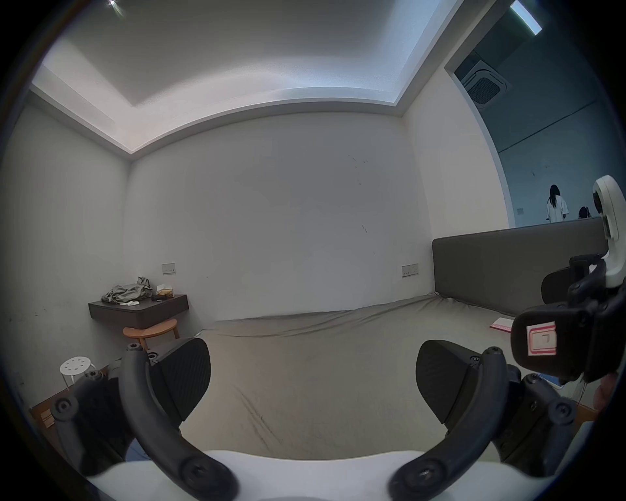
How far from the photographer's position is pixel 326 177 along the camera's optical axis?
1490 millimetres

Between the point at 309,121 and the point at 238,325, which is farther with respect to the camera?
the point at 309,121

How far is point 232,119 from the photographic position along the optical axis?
4.582 feet

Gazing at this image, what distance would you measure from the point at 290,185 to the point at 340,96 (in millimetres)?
1086

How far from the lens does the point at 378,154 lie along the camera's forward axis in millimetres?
1526

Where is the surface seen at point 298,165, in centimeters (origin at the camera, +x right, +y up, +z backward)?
(-13.2, 73.6, -147.8)

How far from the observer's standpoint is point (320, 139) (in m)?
1.498

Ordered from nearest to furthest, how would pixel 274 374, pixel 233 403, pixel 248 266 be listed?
pixel 233 403 → pixel 274 374 → pixel 248 266

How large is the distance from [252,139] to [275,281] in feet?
4.286

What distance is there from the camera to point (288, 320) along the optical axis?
1342 millimetres

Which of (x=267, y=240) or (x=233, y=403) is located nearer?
(x=233, y=403)

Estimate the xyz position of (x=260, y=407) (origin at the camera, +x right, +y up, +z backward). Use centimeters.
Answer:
(-17.6, -52.4, -46.1)

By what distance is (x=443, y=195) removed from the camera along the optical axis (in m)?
1.286

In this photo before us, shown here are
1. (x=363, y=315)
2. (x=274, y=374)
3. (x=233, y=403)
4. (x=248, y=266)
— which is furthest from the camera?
(x=248, y=266)

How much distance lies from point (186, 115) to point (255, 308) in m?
2.091

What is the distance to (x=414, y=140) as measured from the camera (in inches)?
58.44

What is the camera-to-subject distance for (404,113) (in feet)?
4.897

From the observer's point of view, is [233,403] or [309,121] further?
[309,121]

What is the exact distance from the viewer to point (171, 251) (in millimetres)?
1410

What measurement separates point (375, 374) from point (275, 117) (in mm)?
2090

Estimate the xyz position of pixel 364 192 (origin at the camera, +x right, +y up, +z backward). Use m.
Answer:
(0.436, 0.509, -1.506)

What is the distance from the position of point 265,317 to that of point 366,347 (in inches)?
35.32

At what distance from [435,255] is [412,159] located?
96.6cm
